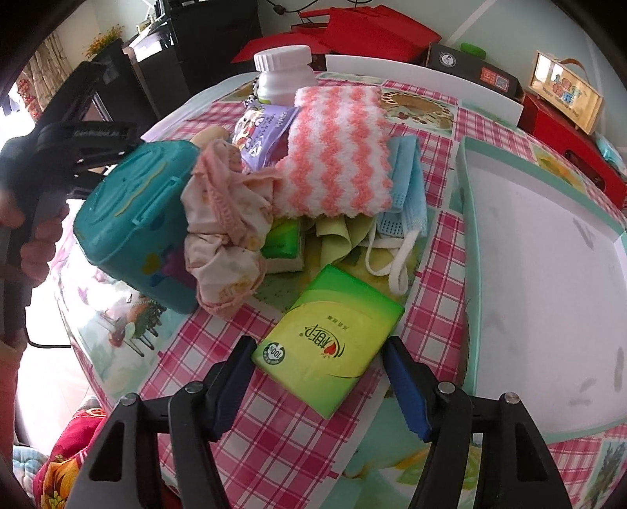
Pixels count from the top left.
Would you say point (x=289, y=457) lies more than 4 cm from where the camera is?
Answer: Yes.
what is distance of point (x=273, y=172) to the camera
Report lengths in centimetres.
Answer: 12 cm.
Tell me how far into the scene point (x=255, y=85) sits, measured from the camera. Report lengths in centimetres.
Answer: 19 cm.
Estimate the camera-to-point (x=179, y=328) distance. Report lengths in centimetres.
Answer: 14 cm.
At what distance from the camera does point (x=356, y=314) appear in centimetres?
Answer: 11 cm.
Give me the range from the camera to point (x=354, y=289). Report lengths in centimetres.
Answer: 12 cm.
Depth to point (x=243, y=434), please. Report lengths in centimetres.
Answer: 10 cm.
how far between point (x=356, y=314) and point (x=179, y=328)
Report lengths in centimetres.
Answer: 12 cm.
